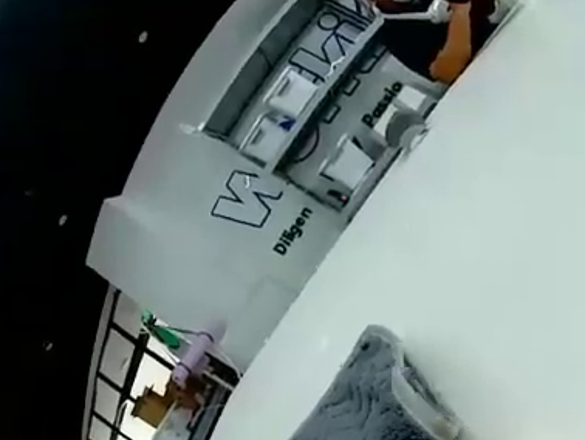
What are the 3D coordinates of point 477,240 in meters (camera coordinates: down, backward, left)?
(0.010, -0.217, -0.137)

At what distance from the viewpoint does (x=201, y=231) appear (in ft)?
9.278

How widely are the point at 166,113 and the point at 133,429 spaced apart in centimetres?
467.2

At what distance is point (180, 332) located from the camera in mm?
2507

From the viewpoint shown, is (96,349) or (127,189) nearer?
(127,189)

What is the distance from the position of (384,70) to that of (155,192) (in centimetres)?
223.7

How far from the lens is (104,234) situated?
2854 millimetres

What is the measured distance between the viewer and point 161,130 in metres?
2.817

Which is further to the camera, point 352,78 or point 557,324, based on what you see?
point 352,78

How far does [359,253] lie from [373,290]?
209 mm

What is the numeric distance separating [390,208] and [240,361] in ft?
8.845

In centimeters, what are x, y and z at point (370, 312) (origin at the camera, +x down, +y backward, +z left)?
(9.8, -33.4, -8.4)

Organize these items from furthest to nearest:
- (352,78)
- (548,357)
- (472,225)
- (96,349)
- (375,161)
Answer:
(96,349) > (352,78) > (375,161) > (472,225) > (548,357)

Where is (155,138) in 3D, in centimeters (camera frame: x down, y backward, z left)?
(-81.3, -282.8, 126.9)

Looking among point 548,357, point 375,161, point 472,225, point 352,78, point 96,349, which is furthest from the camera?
point 96,349

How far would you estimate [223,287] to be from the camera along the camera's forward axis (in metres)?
2.824

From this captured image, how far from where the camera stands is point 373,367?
182 millimetres

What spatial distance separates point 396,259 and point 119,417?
561.1 centimetres

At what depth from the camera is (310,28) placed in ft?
8.199

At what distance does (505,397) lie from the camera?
102mm

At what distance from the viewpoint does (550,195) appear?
15.8 centimetres

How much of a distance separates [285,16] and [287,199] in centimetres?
148.4

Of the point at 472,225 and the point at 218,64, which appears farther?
the point at 218,64
